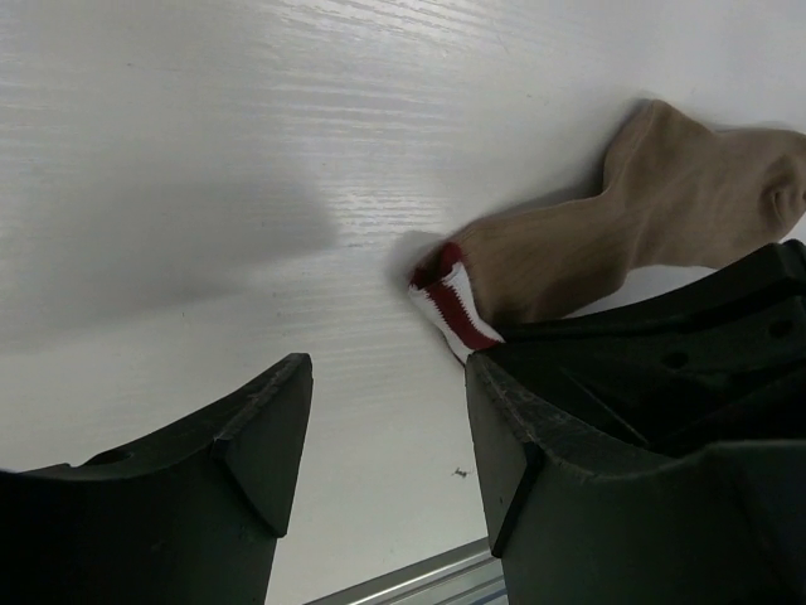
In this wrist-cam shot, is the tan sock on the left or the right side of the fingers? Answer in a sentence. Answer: From the hand's current position, the tan sock is to the right.
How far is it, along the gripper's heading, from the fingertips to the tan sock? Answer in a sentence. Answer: The fingertips would come level with the tan sock after a forward move of 120 millimetres.
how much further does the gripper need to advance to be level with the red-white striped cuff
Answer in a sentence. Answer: The forward offset of the red-white striped cuff from the gripper's fingertips along the gripper's axis is 49 millimetres.
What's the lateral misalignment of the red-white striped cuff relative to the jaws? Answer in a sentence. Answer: Measured sideways from the fingers, the position of the red-white striped cuff is 20 millimetres right.
